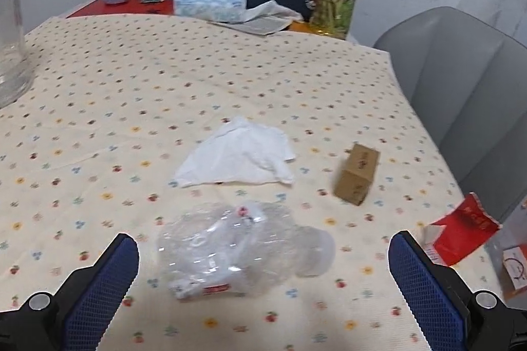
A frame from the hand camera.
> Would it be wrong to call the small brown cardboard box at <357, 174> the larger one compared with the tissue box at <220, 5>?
Yes
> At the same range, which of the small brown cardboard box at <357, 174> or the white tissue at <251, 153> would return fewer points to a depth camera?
The small brown cardboard box
